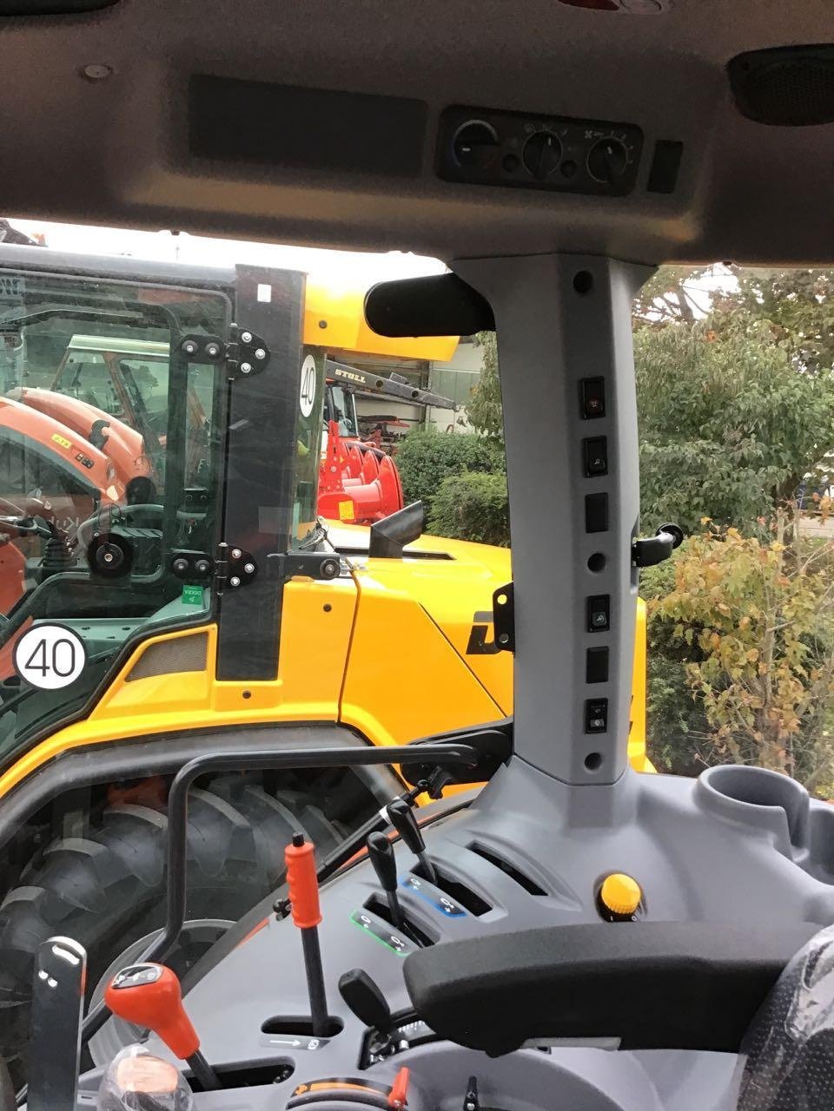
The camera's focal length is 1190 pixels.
From the black control lever at x=386, y=872 to the joystick lever at x=308, y=924 it is 11.9 cm.
Of the black control lever at x=386, y=872 and the orange control lever at x=154, y=1006, the shallower in depth is the orange control lever.
The image puts the joystick lever at x=308, y=924 at a depth of 114.4 cm.
